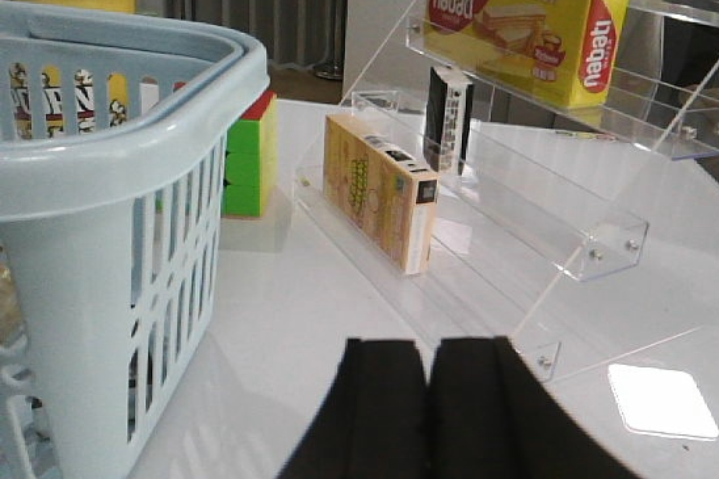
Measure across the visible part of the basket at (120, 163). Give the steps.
Physical span: about 24.6 cm
Edges: (134, 15), (134, 465)
Span in the image = 465 - 15 = 450 px
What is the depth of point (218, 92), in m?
0.271
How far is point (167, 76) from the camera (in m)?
0.383
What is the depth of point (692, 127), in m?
0.382
